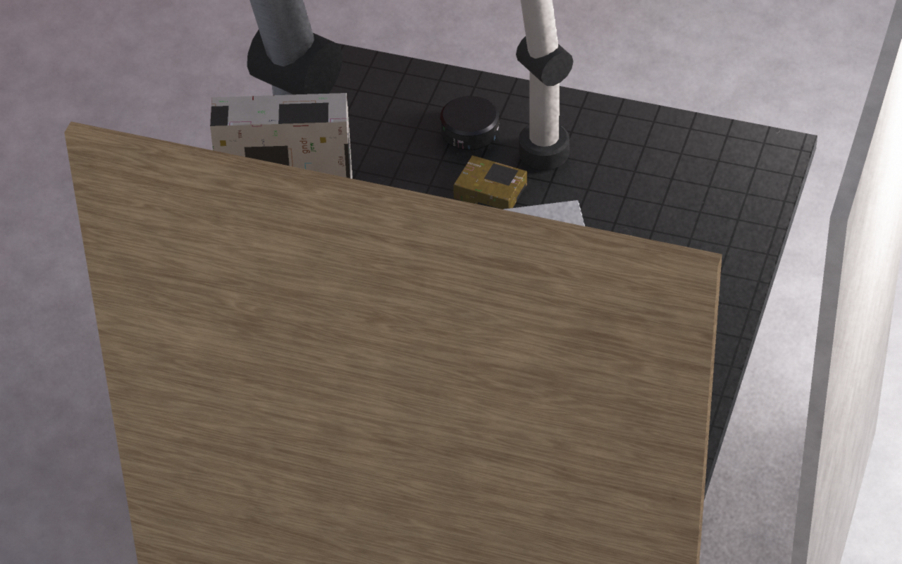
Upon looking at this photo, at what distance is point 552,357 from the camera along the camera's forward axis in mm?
3200

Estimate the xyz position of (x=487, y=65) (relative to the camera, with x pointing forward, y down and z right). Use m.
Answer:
(4.904, -0.397, 0.067)

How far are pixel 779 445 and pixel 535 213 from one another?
787 millimetres

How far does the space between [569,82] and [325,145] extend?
145.0 cm

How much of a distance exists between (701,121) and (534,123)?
0.878ft

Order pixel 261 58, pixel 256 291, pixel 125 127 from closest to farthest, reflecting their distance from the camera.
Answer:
1. pixel 256 291
2. pixel 261 58
3. pixel 125 127

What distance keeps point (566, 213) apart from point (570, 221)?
0.057 ft

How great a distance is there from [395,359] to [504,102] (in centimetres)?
73.3

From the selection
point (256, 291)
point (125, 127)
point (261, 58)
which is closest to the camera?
point (256, 291)

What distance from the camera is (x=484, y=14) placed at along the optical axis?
197.07 inches

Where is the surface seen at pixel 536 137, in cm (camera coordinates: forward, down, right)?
(378.8, -20.4, 12.1)

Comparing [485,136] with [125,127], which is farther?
[125,127]

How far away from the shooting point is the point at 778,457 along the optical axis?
423.8 cm

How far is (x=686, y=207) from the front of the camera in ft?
12.31

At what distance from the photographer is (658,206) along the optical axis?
3.76 meters

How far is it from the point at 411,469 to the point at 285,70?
602mm

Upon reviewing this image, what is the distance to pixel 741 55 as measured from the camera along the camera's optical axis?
16.108ft

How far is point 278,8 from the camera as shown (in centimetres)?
355.7

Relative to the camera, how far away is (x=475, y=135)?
3.82 metres

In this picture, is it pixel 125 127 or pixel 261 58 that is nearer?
pixel 261 58

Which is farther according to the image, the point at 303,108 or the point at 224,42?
the point at 224,42

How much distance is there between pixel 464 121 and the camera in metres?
3.83

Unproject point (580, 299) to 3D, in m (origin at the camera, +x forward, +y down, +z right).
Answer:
(3.113, 0.021, 0.151)
